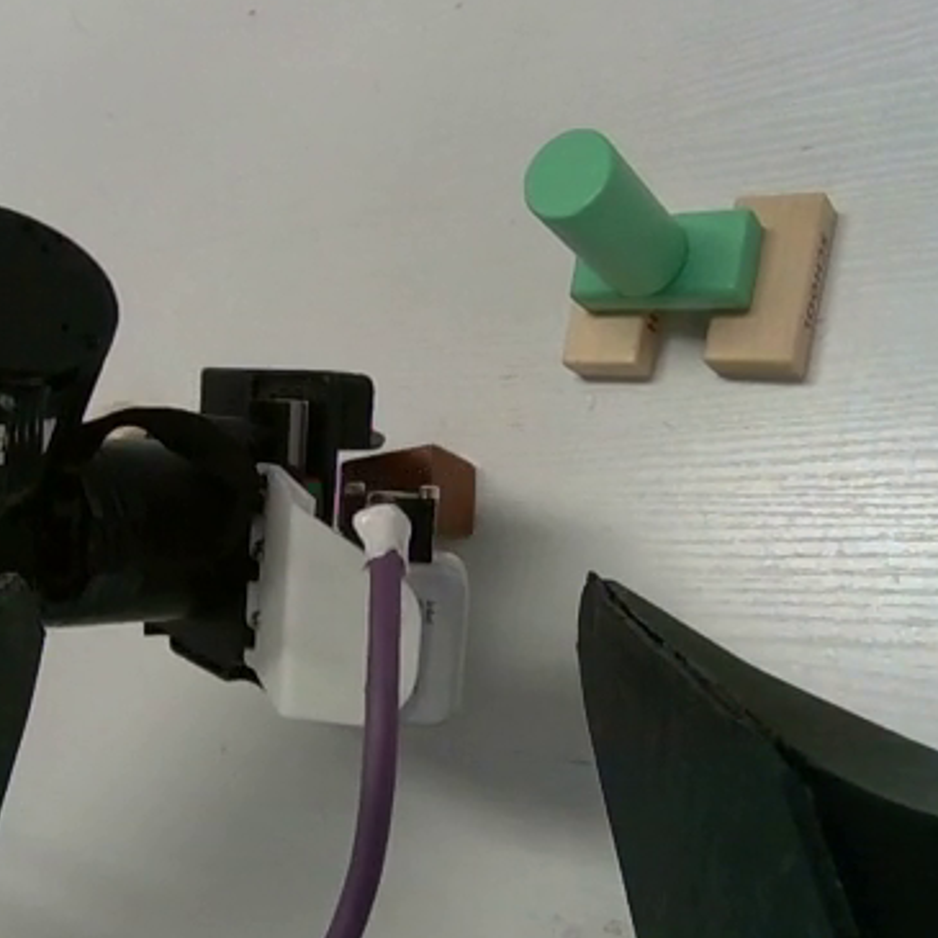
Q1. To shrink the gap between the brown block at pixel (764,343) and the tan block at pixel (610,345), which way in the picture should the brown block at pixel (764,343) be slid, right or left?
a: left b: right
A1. a

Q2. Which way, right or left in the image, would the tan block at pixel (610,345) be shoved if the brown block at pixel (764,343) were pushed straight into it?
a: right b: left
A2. b

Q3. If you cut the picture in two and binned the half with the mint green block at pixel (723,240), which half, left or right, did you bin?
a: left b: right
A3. b

